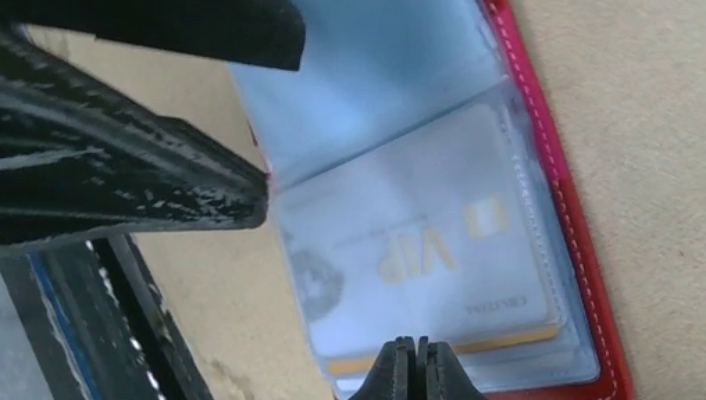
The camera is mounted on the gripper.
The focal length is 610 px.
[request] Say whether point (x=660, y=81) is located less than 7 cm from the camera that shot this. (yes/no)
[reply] no
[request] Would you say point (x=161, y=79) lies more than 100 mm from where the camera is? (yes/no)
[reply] yes
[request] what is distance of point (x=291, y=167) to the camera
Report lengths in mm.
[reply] That's 198 mm.
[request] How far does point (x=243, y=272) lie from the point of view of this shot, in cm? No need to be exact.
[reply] 24 cm.
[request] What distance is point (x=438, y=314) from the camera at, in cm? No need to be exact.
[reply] I'd estimate 16 cm.
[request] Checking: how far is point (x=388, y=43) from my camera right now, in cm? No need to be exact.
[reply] Around 16 cm.
